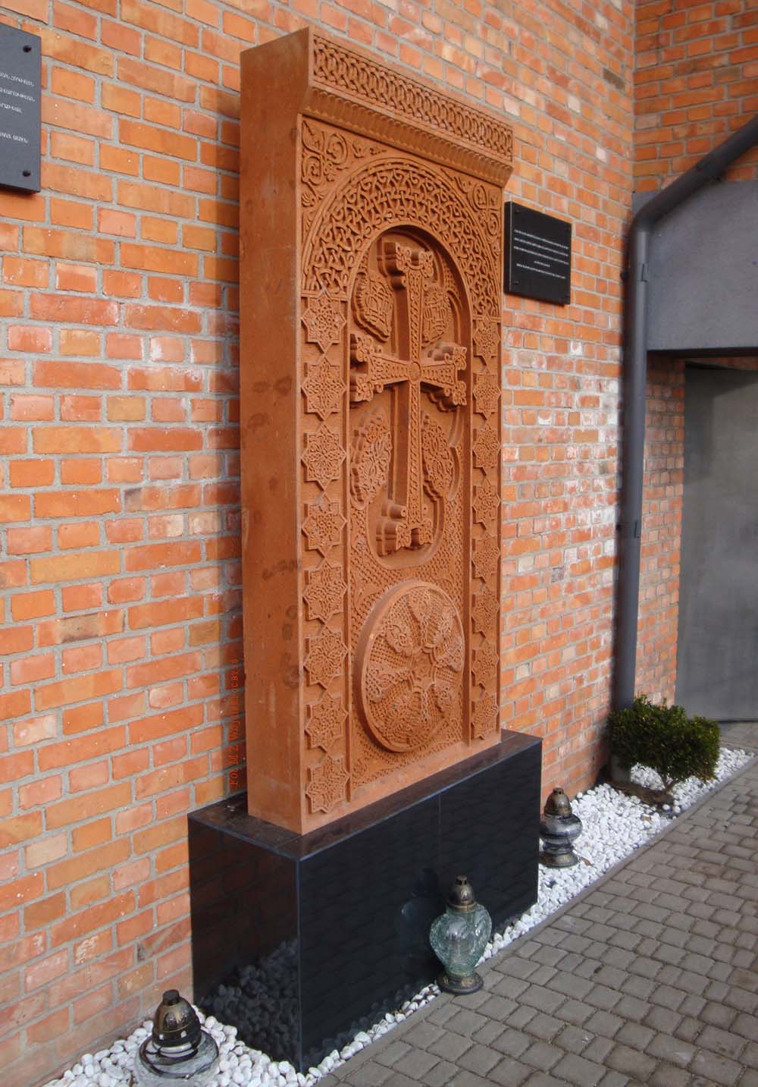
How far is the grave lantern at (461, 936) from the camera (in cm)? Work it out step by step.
Opposite edges: (466, 878), (443, 992)
True span ≈ 36.6 cm
Span in pixels = √((466 - 443)² + (992 - 878)²) = 116 px
Focal length ≈ 950 px
Depth = focal length × true span / span in pixels = 950 × 36.6 / 116 = 299.7 cm
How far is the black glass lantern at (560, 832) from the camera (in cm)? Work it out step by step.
Opposite edges: (560, 787), (555, 868)
True span ≈ 34.3 cm
Span in pixels = √((560 - 555)² + (868 - 787)²) = 81 px
Depth = focal length × true span / span in pixels = 950 × 34.3 / 81 = 402.3 cm
